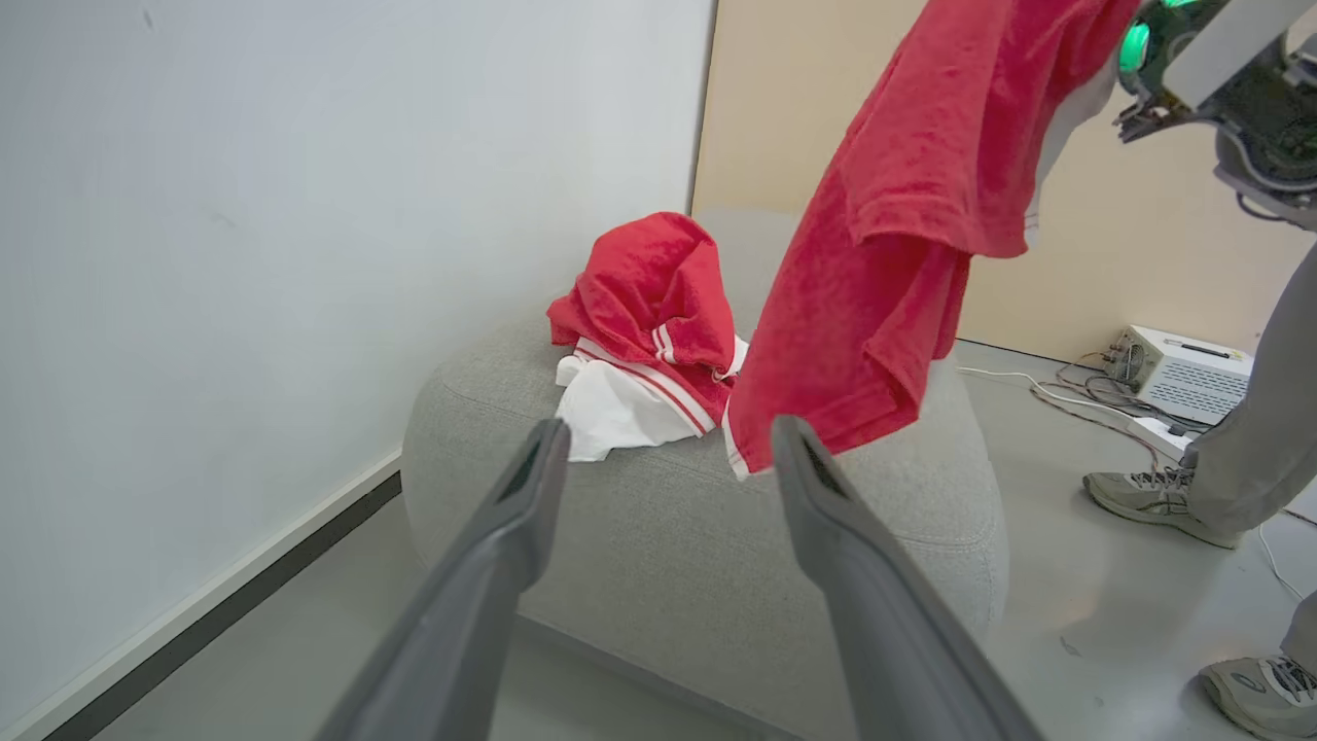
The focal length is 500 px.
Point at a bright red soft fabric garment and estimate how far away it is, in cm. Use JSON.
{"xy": [642, 315], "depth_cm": 44.4}
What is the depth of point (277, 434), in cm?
56.3
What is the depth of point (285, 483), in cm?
58.6
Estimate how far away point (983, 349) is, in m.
1.516
